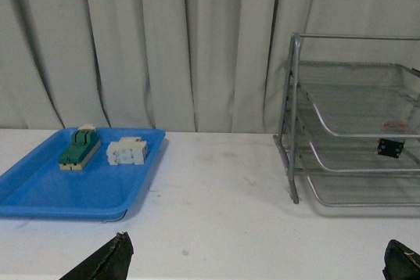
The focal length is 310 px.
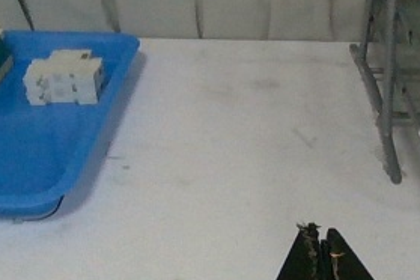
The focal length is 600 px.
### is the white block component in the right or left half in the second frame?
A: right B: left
B

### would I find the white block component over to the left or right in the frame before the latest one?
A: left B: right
A

